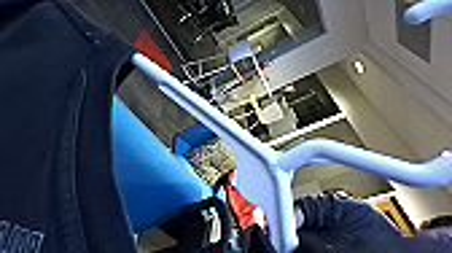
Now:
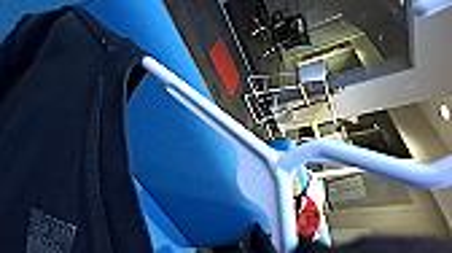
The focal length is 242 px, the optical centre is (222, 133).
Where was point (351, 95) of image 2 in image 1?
[279, 66]
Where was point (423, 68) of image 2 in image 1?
[334, 31]
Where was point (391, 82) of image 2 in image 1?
[311, 48]
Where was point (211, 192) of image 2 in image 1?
[132, 175]
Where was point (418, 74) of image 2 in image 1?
[330, 37]
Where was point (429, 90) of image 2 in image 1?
[342, 50]
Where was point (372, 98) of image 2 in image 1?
[299, 65]
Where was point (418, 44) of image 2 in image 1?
[325, 10]
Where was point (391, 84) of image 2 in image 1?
[311, 50]
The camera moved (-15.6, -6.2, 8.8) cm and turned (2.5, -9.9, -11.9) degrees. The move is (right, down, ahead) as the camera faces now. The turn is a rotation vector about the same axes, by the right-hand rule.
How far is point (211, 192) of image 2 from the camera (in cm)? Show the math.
Same point in image 1: (132, 175)
Lens distortion: small
Without the rotation = (132, 175) rotated by (-2.5, 9.9, 11.9) degrees = (169, 169)
Shift in x = 169 - 211 = -42 px
Pixels from centre = 169 - 222 = -53 px
Depth = (focal length × move right - pixels from centre × move ahead) / shift = (242 × (-15.6) - (-53) × 8.8) / (-42) = (-3775.2 - (-466.4)) / (-42) = -3308.8 / (-42) = 78.8 cm
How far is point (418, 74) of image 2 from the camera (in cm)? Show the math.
Same point in image 1: (330, 37)
Lens distortion: small
Without the rotation = (330, 37) rotated by (-2.5, 9.9, 11.9) degrees = (401, 70)
Shift in x = 401 - 418 = -17 px
Pixels from centre = 401 - 222 = 179 px
Depth = (focal length × move right - pixels from centre × move ahead) / shift = (242 × (-15.6) - 179 × 8.8) / (-17) = (-3775.2 - 1575.2) / (-17) = -5350.4 / (-17) = 314.7 cm
